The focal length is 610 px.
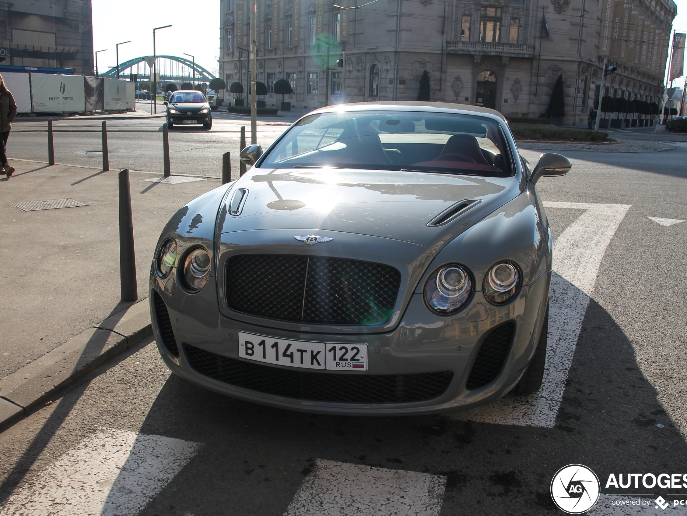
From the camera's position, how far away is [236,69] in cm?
7639

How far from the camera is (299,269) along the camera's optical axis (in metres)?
2.54

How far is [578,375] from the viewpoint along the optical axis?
3416mm

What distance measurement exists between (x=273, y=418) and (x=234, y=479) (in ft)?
1.73

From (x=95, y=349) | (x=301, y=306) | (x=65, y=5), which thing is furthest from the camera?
(x=65, y=5)

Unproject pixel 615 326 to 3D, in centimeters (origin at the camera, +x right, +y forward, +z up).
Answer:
(189, 423, -48)

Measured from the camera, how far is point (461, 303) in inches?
96.9

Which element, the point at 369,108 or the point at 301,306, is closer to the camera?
the point at 301,306

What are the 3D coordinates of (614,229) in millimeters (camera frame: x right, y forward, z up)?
(3353, 7547, 358)

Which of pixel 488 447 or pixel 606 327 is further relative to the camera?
pixel 606 327

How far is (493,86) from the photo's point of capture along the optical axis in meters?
50.7

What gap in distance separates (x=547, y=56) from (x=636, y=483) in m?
53.2

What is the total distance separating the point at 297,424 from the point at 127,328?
1.55m

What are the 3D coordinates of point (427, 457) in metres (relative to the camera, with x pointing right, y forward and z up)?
(0.36, 2.60, -0.85)

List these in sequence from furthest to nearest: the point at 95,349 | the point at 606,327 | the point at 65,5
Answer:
the point at 65,5, the point at 606,327, the point at 95,349

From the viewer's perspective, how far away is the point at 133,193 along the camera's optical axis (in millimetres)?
8791

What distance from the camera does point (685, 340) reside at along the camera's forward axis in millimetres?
3976

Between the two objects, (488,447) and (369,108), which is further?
(369,108)

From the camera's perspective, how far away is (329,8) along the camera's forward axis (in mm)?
59041

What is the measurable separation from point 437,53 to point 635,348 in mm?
48869

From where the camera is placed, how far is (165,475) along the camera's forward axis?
245cm

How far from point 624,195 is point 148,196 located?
7878 mm

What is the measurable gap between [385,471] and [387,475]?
0.03 metres
